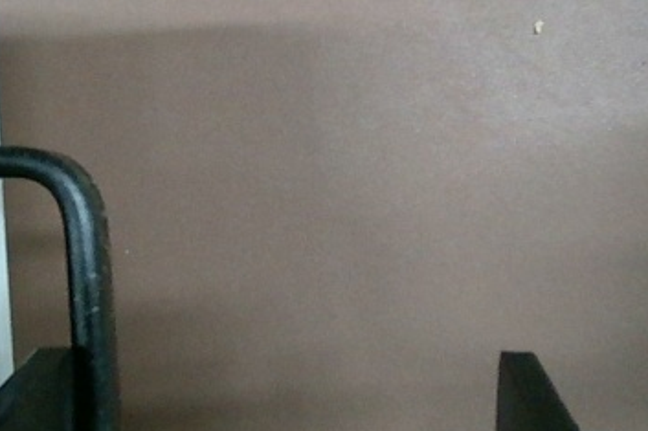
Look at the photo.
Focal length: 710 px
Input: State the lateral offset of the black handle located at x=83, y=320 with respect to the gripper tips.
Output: Left 4.0 centimeters.
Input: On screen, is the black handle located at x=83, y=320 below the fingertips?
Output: No.
